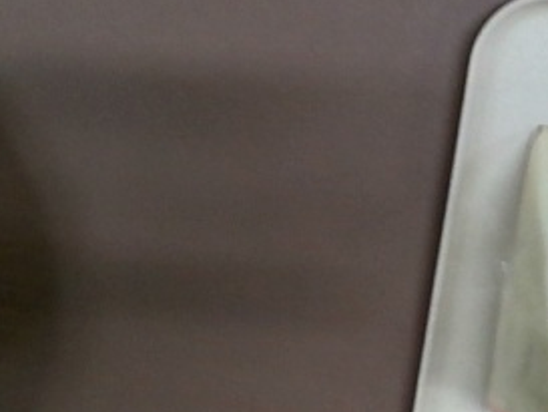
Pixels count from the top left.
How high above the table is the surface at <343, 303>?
0.0 centimeters.
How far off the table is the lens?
36.3 centimeters.
